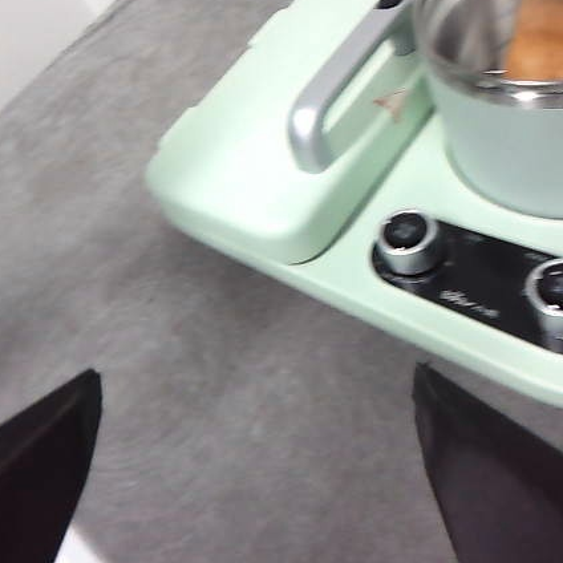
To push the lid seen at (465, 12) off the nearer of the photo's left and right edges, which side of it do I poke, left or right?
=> left
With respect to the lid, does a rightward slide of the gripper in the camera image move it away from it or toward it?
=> toward it
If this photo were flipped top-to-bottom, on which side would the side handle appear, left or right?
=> right
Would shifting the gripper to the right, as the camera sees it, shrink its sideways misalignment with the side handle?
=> yes
